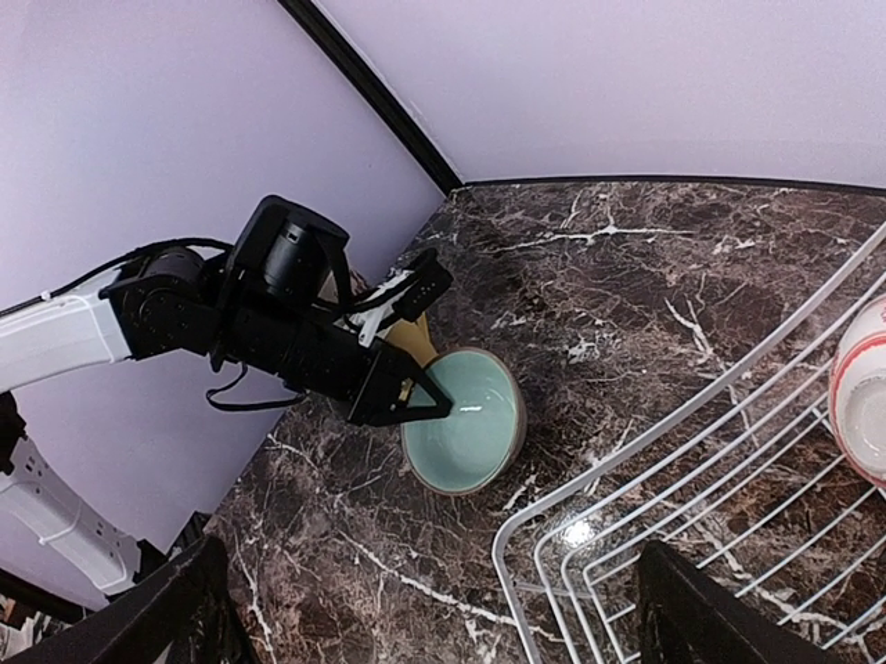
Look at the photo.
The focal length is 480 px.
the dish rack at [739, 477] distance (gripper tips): 28.3 cm
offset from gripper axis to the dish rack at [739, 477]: 21.4 cm to the right and 12.0 cm down
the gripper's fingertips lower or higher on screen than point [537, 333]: lower
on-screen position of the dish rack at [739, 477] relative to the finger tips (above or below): above
